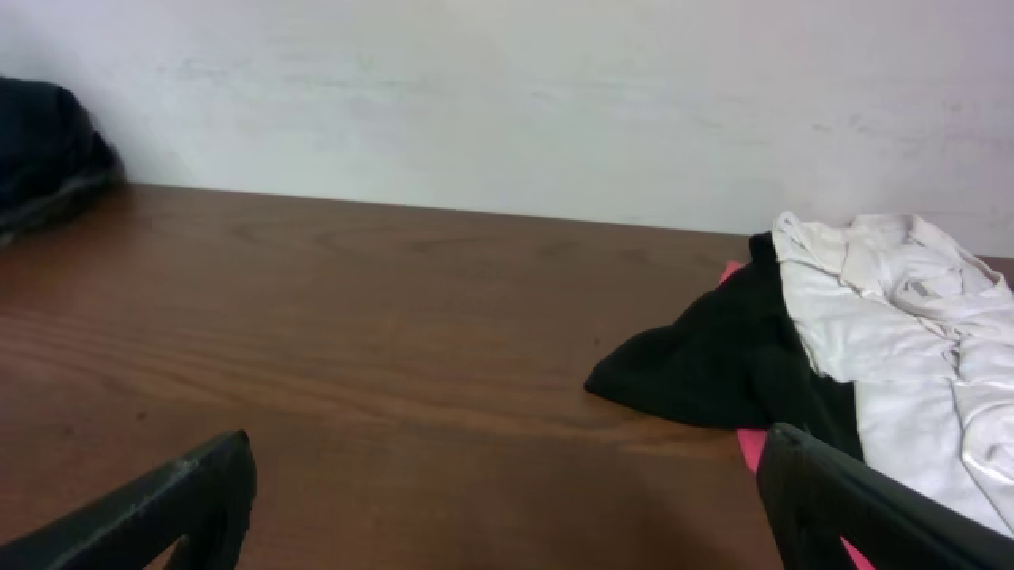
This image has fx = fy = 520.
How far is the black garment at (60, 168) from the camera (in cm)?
59.4
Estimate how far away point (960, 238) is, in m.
0.595
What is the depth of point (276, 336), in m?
0.399
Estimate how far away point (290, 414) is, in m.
0.331
